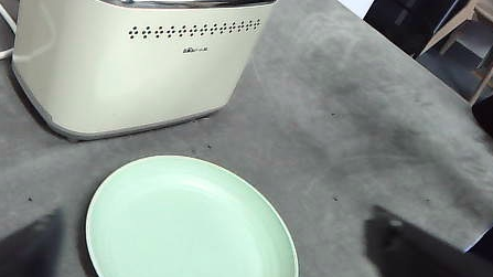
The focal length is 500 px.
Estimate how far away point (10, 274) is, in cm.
10.0
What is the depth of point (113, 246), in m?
0.438
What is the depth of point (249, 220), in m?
0.510
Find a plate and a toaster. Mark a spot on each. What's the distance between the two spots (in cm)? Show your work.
Plate: at (193, 252), depth ≈ 46.5 cm
Toaster: at (119, 53), depth ≈ 44.7 cm
Offset across the image ≈ 19.4 cm
Depth offset = 46.5 - 44.7 = 1.8 cm
Straight-line distance = sqrt(offset across the image^2 + depth offset^2) = sqrt(19.4^2 + 1.8^2) = 19.5 cm
